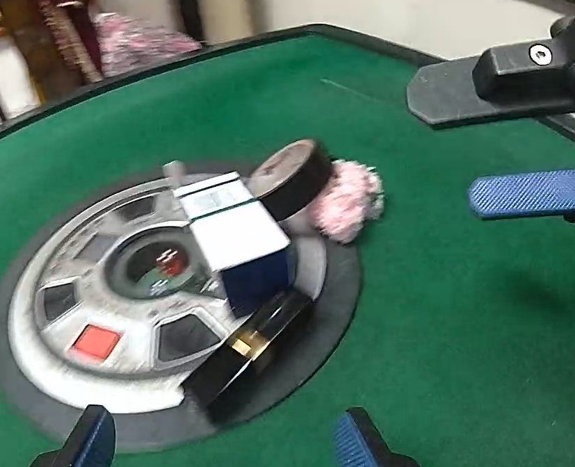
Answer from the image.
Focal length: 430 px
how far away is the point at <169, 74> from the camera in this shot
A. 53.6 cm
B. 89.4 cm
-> A
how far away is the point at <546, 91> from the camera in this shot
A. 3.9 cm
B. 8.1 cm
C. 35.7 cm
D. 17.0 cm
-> B
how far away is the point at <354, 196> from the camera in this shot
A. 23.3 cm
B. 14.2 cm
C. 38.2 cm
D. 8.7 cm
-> A
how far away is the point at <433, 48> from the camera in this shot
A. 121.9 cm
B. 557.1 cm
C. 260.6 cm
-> A
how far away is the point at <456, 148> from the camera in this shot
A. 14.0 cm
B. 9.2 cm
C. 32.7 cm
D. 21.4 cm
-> C
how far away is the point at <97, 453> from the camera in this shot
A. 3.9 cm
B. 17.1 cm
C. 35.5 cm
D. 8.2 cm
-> D
